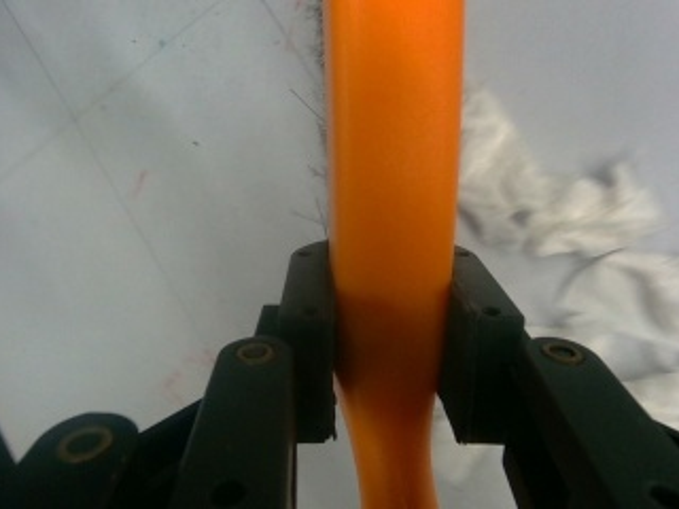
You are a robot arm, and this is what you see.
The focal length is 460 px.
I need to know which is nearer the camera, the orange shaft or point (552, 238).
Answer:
orange shaft
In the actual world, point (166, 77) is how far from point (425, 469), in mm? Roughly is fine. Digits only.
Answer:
168
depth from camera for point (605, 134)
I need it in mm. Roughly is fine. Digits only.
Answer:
151
